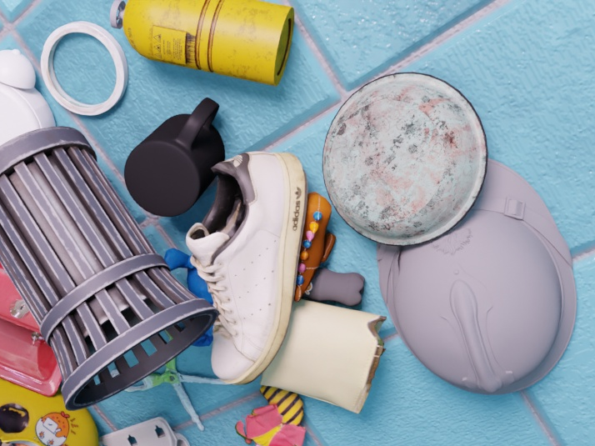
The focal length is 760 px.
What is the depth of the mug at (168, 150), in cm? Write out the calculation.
Edges: (126, 188), (219, 107)
Real span across the view ~ 12.1 cm
Apparent span = sqrt((219 - 126)**2 + (188 - 107)**2) = 123 px
Depth = focal length * real span / apparent span = 760 * 12.1 / 123 = 74.8 cm
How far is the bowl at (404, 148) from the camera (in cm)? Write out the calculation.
Edges: (404, 72), (404, 245)
Real span across the view ~ 15.7 cm
Apparent span = 245 - 72 = 173 px
Depth = focal length * real span / apparent span = 760 * 15.7 / 173 = 69.0 cm
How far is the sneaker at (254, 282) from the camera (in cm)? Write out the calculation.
Edges: (257, 152), (225, 383)
Real span across the view ~ 23.0 cm
Apparent span = sqrt((257 - 225)**2 + (383 - 152)**2) = 233 px
Depth = focal length * real span / apparent span = 760 * 23.0 / 233 = 75.0 cm
